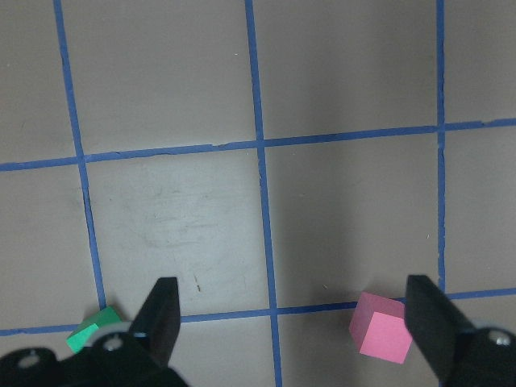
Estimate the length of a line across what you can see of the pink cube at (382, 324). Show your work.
Actual span ~ 8.2 cm
Endpoints: (374, 357), (390, 298)
Apparent span = sqrt((390 - 374)**2 + (357 - 298)**2) = 61 px
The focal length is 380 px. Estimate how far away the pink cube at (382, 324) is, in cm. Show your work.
Depth = focal length * actual span / apparent span = 380 * 8.2 / 61 = 51.1 cm
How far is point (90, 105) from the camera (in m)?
0.496
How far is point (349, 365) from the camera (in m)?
0.556
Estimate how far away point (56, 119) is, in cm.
49.8
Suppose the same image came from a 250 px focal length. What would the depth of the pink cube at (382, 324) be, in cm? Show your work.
Depth = focal length * actual span / apparent span = 250 * 8.2 / 61 = 33.6 cm
